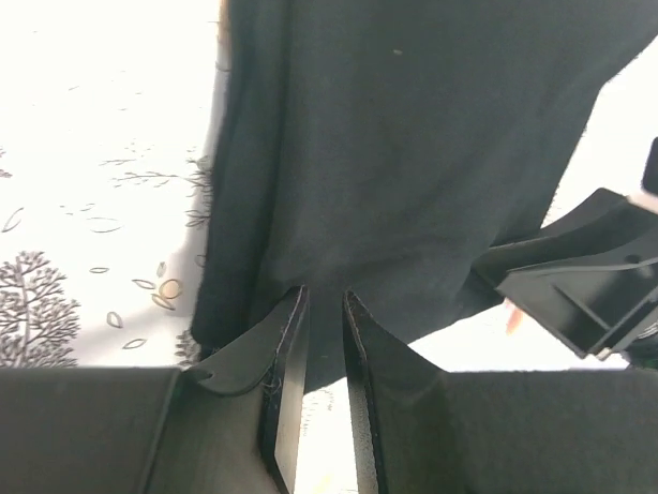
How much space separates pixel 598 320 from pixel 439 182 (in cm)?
14.0

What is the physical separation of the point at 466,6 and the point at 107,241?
0.521ft

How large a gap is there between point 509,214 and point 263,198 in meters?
0.19

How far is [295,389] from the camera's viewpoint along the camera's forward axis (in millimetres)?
97

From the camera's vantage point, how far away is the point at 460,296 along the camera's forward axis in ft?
0.88

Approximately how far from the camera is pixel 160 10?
108mm

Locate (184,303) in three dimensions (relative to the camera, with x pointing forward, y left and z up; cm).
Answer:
(14.6, 5.0, -2.0)

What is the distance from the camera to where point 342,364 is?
20.4 centimetres

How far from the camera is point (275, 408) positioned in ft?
0.22

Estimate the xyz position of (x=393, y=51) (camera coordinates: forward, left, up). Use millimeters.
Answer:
(153, -24, 71)

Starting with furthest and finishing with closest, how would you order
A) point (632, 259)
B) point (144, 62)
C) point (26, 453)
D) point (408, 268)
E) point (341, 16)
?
1. point (632, 259)
2. point (408, 268)
3. point (341, 16)
4. point (144, 62)
5. point (26, 453)

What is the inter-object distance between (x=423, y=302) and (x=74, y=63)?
0.20m

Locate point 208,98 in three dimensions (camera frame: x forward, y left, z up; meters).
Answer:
(0.126, 0.036, 0.045)

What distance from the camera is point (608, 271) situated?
246 mm

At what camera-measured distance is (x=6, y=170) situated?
0.10 m

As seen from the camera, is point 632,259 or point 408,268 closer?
point 408,268

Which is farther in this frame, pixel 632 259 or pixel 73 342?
pixel 632 259

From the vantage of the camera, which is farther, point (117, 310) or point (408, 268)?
point (408, 268)

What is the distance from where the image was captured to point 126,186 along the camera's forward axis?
11.9 centimetres

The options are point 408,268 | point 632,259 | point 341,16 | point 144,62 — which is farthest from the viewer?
point 632,259

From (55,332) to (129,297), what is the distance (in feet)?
0.07

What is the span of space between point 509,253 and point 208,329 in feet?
0.63

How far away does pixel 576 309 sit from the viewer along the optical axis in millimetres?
254
